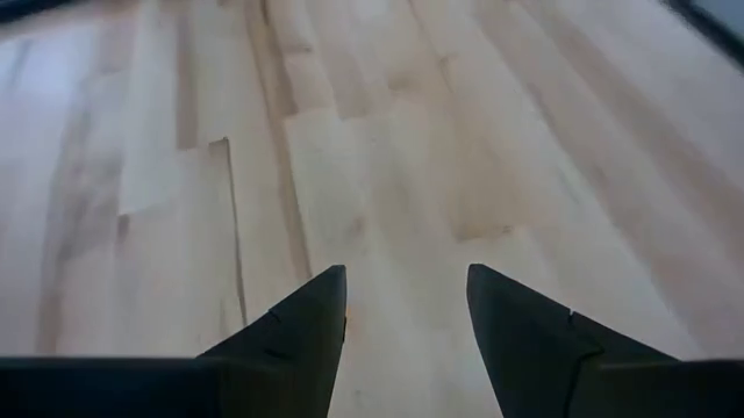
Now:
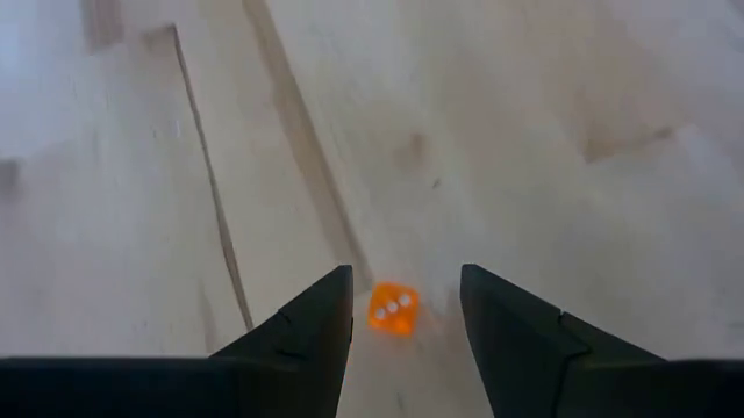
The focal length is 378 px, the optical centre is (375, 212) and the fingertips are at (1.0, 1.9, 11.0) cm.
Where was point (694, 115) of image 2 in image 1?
[527, 219]
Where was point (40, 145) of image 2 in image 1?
[143, 206]
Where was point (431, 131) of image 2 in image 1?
[368, 215]
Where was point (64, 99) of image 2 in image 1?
[159, 179]
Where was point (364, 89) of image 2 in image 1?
[333, 187]
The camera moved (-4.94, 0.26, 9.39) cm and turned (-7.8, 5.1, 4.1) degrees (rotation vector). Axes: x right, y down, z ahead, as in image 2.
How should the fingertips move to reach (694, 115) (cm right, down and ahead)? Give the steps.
Match in image 1: (527, 219)
Lens distortion: small
Corrected for the turn = (527, 219) rotated by (7.8, -5.1, -4.1) degrees = (489, 158)
Parallax in x = 489 - 694 = -205 px
Pixels from centre = 489 - 375 = 114 px
Depth = (focal length * move right - pixels from centre * move ahead) / parallax = (378 * (-4.94) - 114 * 9.39) / (-205) = (-1867.32 - 1070.46) / (-205) = -2937.78 / (-205) = 14.3 cm
Right of the camera ~ 12.3 cm
Down from the camera ~ -3.7 cm
From the fingertips = (right, down, depth) - fingertips = (12.3, -3.7, 14.3) - (1.0, 1.9, 11.0) = (11.3, -5.6, 3.3) cm
Would the fingertips close on that exact spot? no
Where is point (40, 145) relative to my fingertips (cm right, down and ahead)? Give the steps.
Match in image 1: (143, 206)
Lens distortion: small
Corrected for the turn = (143, 206) rotated by (7.8, -5.1, -4.1) degrees = (90, 171)
Parallax in x = 90 - 40 = 50 px
Pixels from centre = 90 - 375 = -285 px
Depth = (focal length * move right - pixels from centre * move ahead) / parallax = (378 * (-4.94) - (-285) * 9.39) / 50 = (-1867.32 - (-2676.15)) / 50 = 808.83 / 50 = 16.2 cm
Right of the camera ~ -14.6 cm
Down from the camera ~ -2.9 cm
From the fingertips = (right, down, depth) - fingertips = (-14.6, -2.9, 16.2) - (1.0, 1.9, 11.0) = (-15.6, -4.8, 5.2) cm
Would the fingertips close on that exact spot? no
